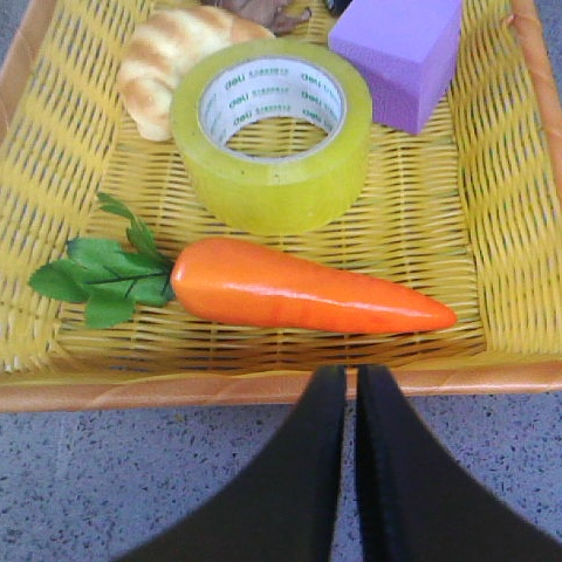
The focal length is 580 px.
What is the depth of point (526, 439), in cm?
28.6
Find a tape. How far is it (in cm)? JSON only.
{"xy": [253, 81], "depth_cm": 34.9}
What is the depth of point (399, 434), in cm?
8.6
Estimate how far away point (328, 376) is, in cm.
10.6
